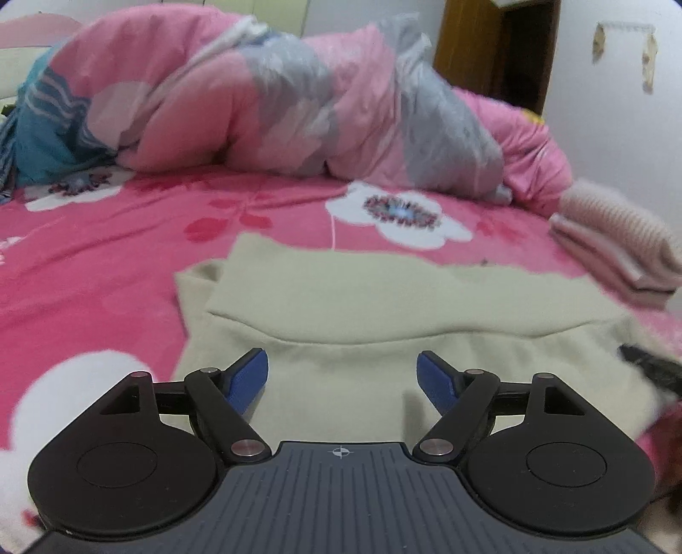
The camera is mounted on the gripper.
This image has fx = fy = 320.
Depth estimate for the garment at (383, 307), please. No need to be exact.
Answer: 8 in
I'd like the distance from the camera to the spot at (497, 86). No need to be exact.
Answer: 84 in
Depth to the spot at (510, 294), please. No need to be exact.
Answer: 9 in
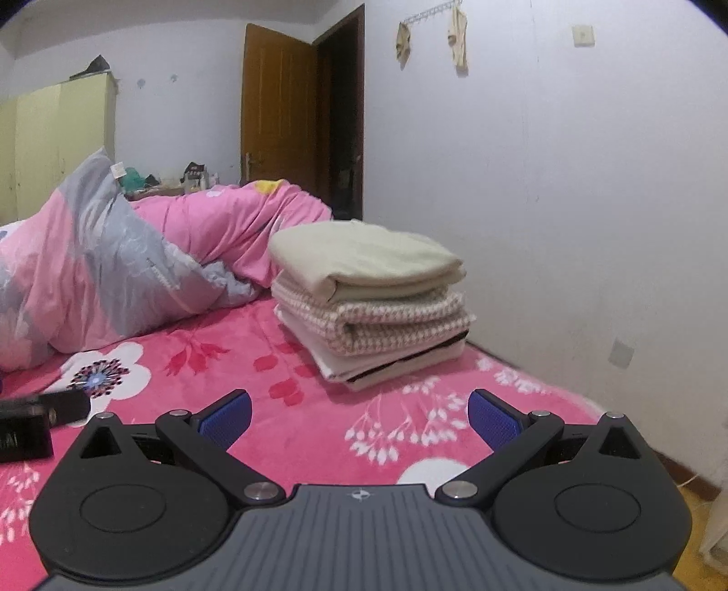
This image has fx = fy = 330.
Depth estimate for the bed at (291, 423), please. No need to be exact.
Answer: 16 in
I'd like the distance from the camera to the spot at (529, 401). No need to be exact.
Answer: 17 in
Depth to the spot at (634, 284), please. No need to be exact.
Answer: 32 in
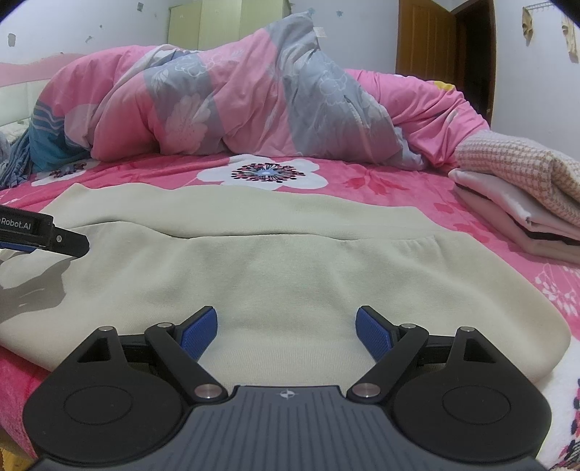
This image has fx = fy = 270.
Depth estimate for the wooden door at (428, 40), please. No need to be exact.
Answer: 62 in
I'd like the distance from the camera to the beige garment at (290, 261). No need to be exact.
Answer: 7 in
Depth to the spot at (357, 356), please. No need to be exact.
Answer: 5 in
